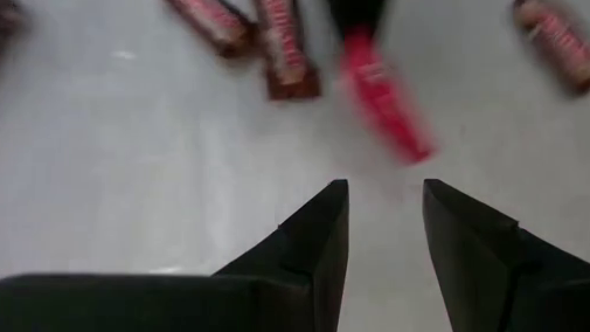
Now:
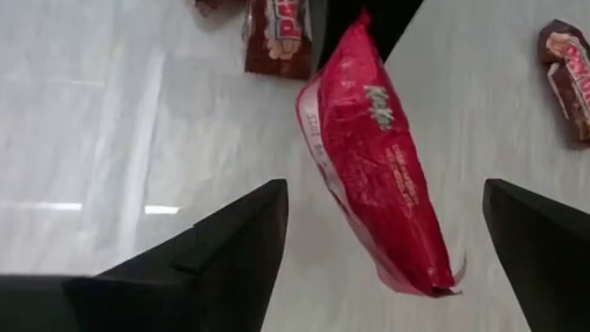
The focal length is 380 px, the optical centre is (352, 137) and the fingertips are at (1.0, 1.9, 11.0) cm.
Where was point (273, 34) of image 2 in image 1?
[282, 66]
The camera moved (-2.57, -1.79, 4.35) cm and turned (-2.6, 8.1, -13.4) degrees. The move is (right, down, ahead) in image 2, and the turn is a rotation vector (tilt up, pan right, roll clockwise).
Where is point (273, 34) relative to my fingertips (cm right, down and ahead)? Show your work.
Same point in image 1: (282, 66)
Lens distortion: small
Corrected for the turn = (282, 66) rotated by (2.6, -8.1, 13.4) degrees = (246, 24)
Disparity in x = 246 - 273 = -27 px
Pixels from centre = 246 - 352 = -106 px
Depth = (focal length * move right - pixels from centre * move ahead) / disparity = (380 * (-2.57) - (-106) * 4.35) / (-27) = (-976.6 - (-461.1)) / (-27) = -515.5 / (-27) = 19.1 cm
Right of the camera = (x - centre x) * depth / focal length = (273 - 352) * 19.1 / 380 = -4.0 cm
Down from the camera = (y - centre y) * depth / focal length = (34 - 137) * 19.1 / 380 = -5.2 cm
Offset = (right, down, depth) - fingertips = (-4.0, -5.2, 19.1) - (1.0, 1.9, 11.0) = (-5.0, -7.1, 8.1) cm
Between the fingers? no
